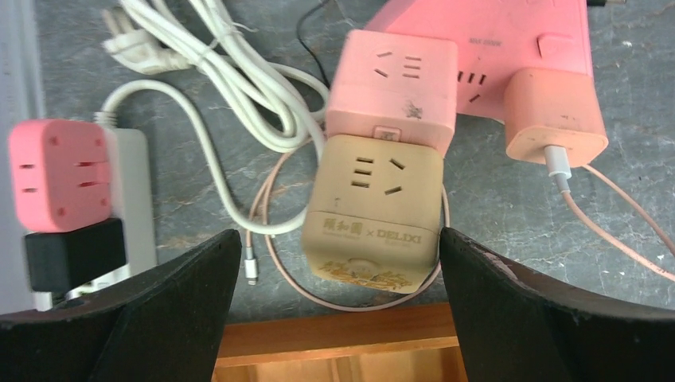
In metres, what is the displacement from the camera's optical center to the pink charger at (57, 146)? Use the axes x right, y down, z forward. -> (-0.160, -0.025, 0.191)
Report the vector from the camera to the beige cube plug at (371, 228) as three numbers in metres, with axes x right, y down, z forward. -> (0.011, 0.015, 0.138)
